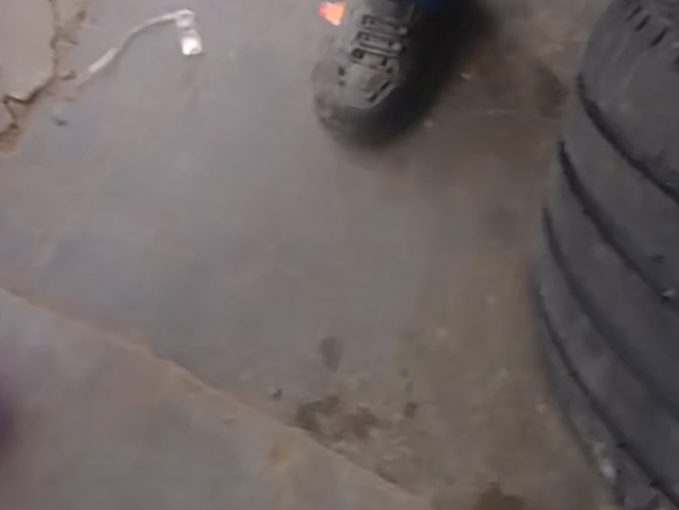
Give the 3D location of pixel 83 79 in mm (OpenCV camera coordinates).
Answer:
(-274, -192, 824)

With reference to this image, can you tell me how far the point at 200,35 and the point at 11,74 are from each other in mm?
201

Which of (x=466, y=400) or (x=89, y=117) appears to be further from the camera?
(x=89, y=117)

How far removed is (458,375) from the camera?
699 millimetres

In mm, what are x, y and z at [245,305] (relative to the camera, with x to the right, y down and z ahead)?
(-91, 50, 739)

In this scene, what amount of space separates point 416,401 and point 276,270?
0.193 metres

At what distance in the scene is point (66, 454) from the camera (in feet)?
2.345

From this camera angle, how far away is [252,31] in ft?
2.709

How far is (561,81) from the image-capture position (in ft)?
2.540

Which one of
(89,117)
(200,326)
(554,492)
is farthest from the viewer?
(89,117)

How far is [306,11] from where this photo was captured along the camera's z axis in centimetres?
82.7

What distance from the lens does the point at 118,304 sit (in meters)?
0.759

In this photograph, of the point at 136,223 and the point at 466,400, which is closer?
the point at 466,400

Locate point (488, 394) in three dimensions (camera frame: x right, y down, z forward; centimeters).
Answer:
(14.6, 13.5, 69.0)

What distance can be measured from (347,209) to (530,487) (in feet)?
1.087

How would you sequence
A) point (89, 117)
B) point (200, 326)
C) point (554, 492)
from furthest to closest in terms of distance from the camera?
1. point (89, 117)
2. point (200, 326)
3. point (554, 492)

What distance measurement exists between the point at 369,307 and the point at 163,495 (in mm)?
255

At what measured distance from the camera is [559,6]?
2.637 ft

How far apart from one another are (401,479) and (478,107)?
39.6 centimetres

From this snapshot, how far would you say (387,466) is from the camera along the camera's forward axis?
68.4cm

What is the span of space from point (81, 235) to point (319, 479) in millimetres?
349

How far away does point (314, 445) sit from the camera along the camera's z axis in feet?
2.279

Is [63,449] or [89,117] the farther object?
[89,117]
